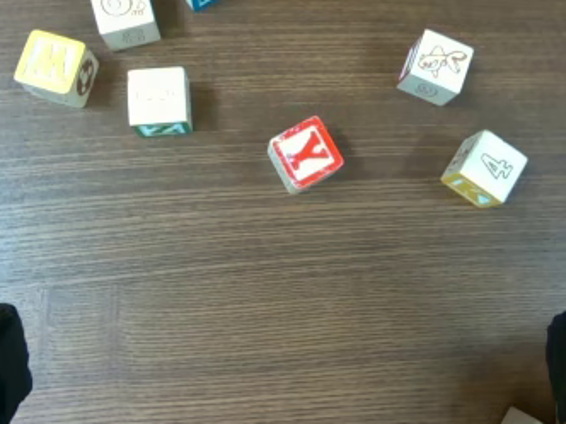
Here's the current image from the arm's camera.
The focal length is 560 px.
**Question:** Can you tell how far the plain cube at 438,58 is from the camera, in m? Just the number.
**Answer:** 0.311

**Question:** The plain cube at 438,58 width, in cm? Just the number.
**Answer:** 3.3

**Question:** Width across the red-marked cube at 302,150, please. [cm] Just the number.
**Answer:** 3.3

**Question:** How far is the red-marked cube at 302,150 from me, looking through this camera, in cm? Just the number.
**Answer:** 29.1

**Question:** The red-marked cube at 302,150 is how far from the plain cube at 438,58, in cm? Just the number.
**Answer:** 9.4

